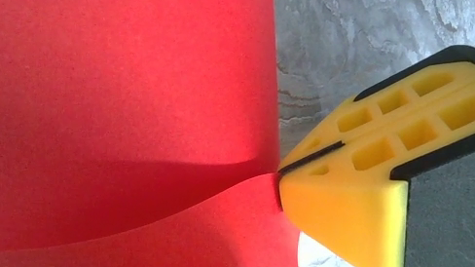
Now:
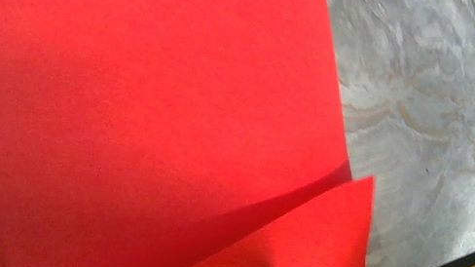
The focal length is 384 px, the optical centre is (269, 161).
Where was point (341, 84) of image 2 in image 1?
[279, 70]
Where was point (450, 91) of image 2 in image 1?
hidden
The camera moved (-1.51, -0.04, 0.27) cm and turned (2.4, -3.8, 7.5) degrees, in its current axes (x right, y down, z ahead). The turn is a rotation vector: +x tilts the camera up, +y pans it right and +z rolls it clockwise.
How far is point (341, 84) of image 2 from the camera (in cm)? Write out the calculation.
Same point in image 1: (279, 70)
Lens distortion: small
Corrected for the turn = (279, 70) rotated by (-2.4, 3.8, -7.5) degrees = (293, 84)
Disparity in x = 293 - 341 = -48 px
Pixels from centre = 293 - 269 = 24 px
Depth = (focal length * move right - pixels from centre * move ahead) / disparity = (384 * (-1.51) - 24 * 0.27) / (-48) = (-579.84 - 6.48) / (-48) = -586.32 / (-48) = 12.2 cm
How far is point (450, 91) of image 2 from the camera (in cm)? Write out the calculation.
Same point in image 1: hidden, so can't triangulate
Depth by eye ≈ 18.4 cm
